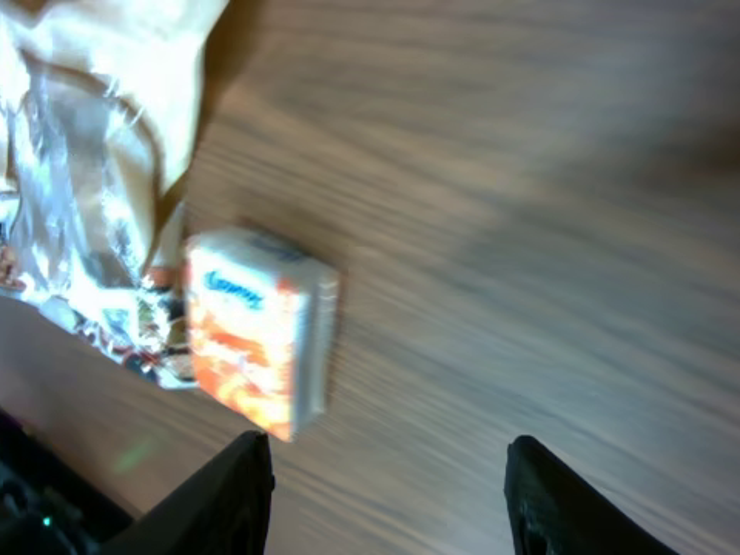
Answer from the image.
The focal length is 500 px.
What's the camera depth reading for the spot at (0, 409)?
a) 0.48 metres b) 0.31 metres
a
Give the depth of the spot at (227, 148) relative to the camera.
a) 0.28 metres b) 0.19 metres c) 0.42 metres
b
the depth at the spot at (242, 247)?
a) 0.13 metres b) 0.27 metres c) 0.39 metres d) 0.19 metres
d
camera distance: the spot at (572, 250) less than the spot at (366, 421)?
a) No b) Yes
b
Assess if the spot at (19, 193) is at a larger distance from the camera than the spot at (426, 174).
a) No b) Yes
b
